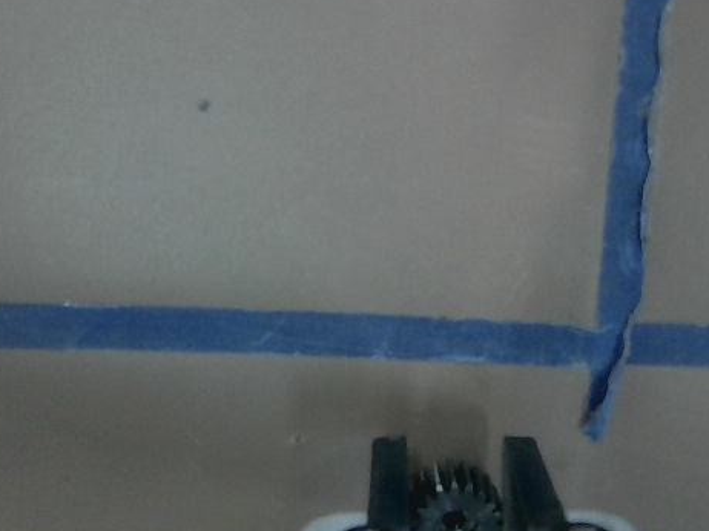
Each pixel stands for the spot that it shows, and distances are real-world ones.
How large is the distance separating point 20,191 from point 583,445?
136 mm

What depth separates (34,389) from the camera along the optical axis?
0.16 m

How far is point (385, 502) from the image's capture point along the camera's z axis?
5.17 inches

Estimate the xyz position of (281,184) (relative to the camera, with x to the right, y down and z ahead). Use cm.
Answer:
(-1.6, -1.7, 15.3)

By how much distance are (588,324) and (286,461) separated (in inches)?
2.94

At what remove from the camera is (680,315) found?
0.515 ft

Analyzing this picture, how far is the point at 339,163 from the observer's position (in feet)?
0.50

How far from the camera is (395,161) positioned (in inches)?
5.97

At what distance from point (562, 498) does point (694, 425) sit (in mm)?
35

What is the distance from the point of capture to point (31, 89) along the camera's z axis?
0.15 m

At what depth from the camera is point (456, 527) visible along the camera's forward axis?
6.10 inches

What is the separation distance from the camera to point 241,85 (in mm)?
149

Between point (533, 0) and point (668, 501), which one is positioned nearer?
point (533, 0)

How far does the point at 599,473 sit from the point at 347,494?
58 mm

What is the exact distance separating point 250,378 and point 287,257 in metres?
0.03

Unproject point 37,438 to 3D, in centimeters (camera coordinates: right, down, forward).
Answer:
(-7.0, 3.8, 16.4)

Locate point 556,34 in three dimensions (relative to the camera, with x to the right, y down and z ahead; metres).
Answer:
(0.043, -0.049, 0.146)

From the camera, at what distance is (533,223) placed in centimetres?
15.4
